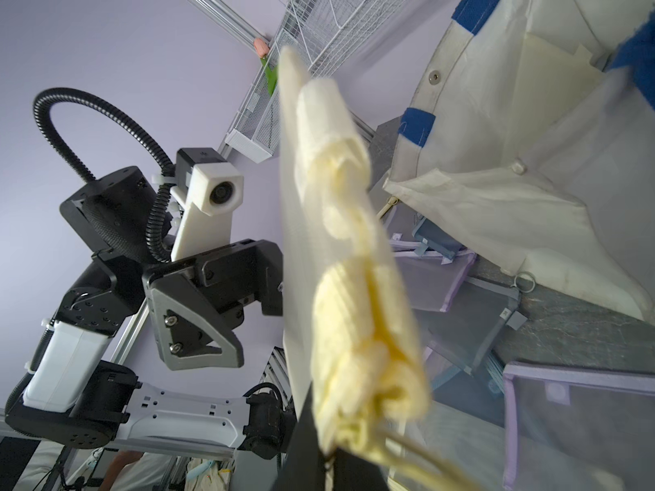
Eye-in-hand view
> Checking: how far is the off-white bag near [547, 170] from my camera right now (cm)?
17.1 cm
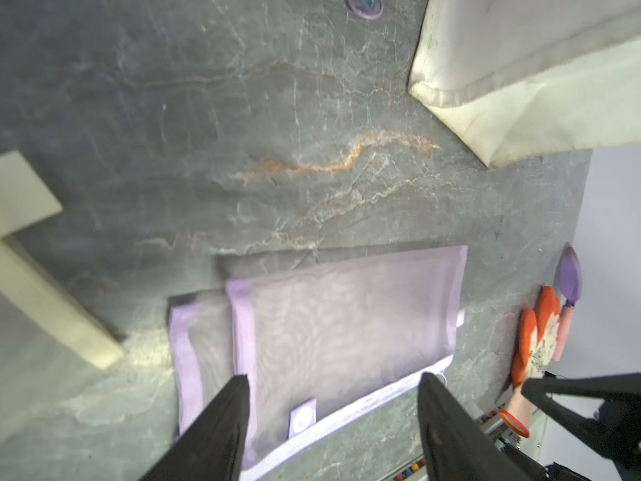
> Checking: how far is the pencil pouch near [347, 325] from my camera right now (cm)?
20.5 cm
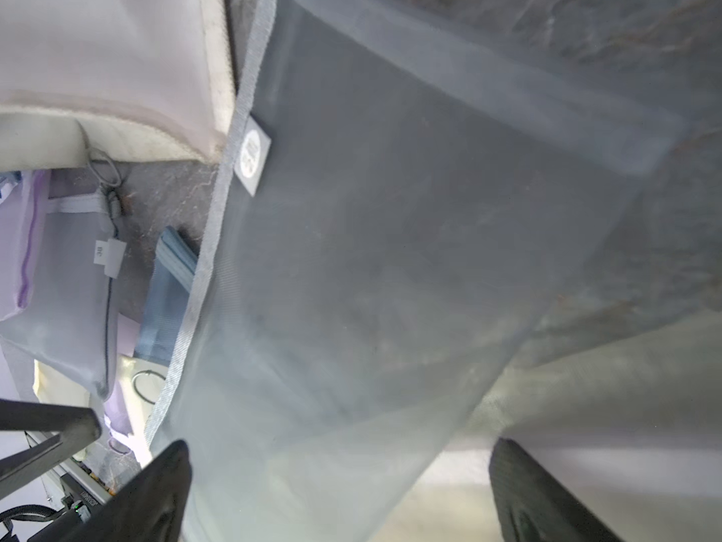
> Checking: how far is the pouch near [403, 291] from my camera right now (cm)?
11.7 cm
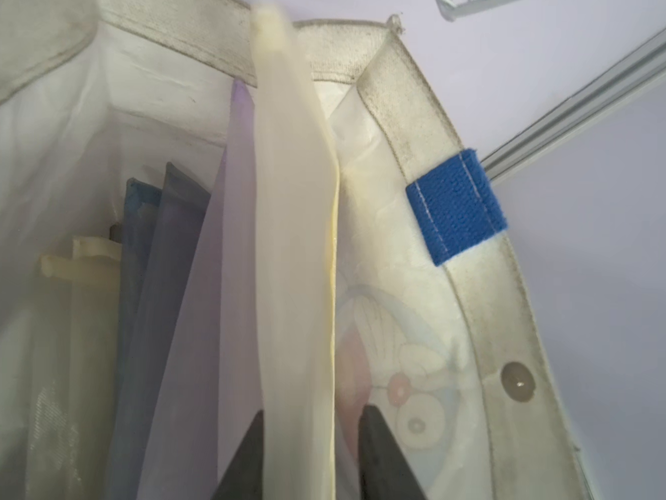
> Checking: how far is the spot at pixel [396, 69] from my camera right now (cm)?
15.6 cm
